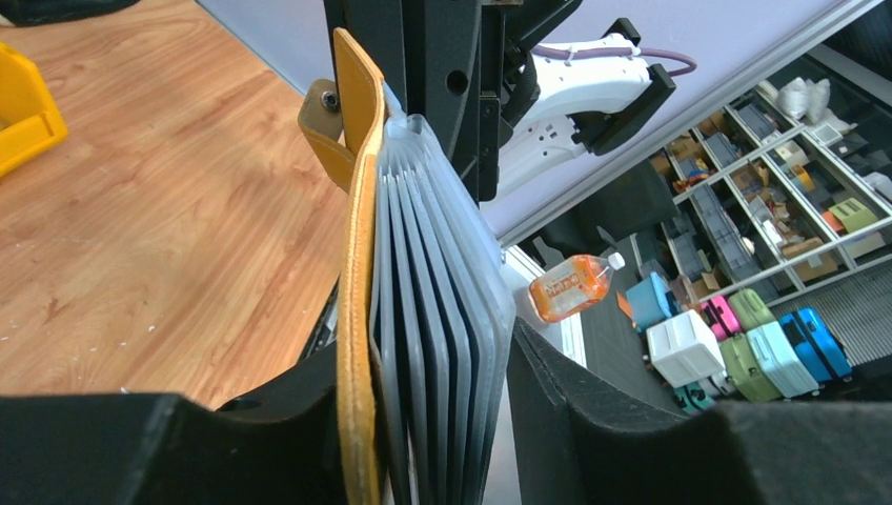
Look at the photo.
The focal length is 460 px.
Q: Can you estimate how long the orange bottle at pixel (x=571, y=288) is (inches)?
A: I'd say 8.0 inches.
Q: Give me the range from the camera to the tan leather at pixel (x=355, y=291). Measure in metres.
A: I'd say 0.076 metres.
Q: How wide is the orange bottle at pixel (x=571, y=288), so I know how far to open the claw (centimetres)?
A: 10.3 centimetres or so.
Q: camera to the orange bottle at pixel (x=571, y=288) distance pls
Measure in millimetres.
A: 910 millimetres, roughly.
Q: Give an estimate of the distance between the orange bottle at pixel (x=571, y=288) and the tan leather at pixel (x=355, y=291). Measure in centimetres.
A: My estimate is 87.3 centimetres.
